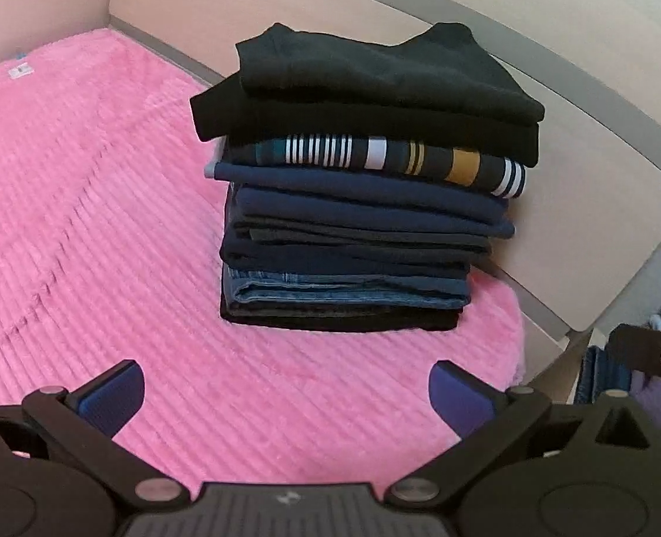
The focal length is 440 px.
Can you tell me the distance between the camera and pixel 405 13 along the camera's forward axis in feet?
2.059

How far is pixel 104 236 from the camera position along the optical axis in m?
0.659

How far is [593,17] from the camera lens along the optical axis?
0.446 m

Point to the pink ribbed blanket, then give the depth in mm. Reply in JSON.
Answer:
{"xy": [1, 212], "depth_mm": 644}

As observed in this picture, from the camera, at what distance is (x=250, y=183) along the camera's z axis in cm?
46.4

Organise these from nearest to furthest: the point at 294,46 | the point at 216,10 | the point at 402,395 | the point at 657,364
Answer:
the point at 657,364 < the point at 294,46 < the point at 402,395 < the point at 216,10

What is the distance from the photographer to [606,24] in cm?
44.0

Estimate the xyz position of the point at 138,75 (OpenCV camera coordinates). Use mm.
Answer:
(-494, -510, 1007)

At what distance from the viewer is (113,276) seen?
2.022 ft

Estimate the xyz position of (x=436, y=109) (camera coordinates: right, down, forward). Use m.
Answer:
(0.109, -0.160, 0.422)

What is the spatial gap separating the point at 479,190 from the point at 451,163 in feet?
0.204

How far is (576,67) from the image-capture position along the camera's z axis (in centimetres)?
50.0

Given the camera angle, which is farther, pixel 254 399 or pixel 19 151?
pixel 19 151

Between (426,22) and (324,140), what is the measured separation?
1.162ft

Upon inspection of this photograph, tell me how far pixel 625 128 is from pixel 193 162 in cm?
74.3

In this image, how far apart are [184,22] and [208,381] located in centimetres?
93.7

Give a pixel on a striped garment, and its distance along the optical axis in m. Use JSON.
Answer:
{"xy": [389, 159], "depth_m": 0.441}

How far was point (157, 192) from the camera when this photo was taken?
0.741 metres

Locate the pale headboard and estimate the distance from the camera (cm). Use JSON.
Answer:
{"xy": [589, 142], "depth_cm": 53.9}
